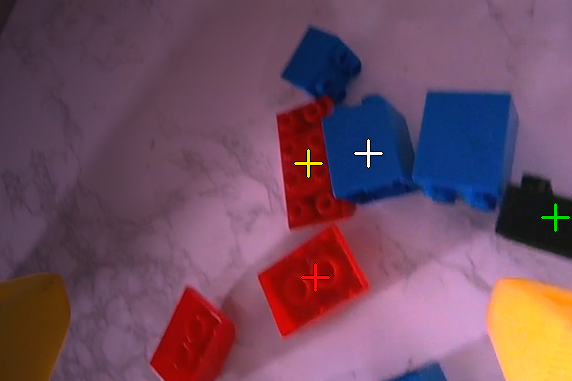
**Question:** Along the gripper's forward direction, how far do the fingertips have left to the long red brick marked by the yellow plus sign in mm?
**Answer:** 119

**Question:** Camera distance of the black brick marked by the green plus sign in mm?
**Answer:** 141

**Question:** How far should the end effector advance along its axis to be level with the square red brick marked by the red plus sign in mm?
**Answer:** 80

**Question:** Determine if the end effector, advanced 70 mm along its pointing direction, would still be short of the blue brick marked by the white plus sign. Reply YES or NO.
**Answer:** YES

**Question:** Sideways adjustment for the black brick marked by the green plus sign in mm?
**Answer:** right: 92

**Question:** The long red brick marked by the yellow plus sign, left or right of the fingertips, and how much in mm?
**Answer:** right: 15

